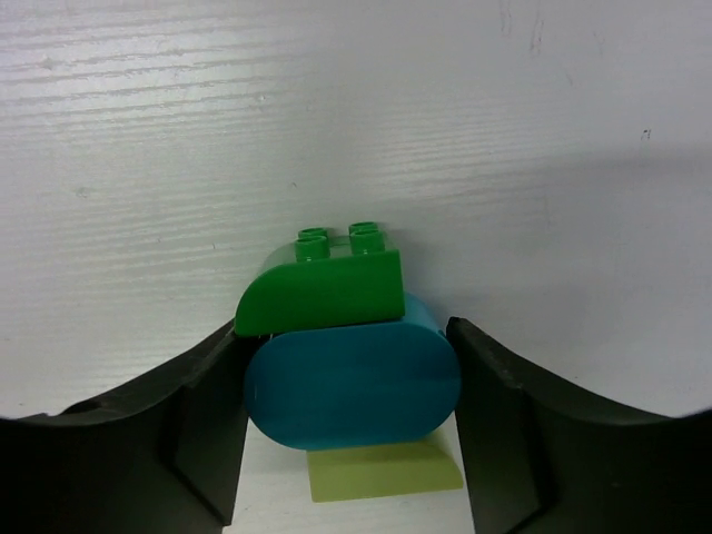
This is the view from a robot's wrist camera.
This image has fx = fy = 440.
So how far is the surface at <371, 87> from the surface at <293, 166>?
3.4 centimeters.
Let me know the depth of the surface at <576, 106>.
13.8 centimeters.
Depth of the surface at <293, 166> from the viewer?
13.9 centimeters.
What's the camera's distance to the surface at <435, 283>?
15.0 centimeters.
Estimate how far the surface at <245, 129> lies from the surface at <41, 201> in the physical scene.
7.0 centimeters.
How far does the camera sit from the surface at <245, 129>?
13.5 centimeters.
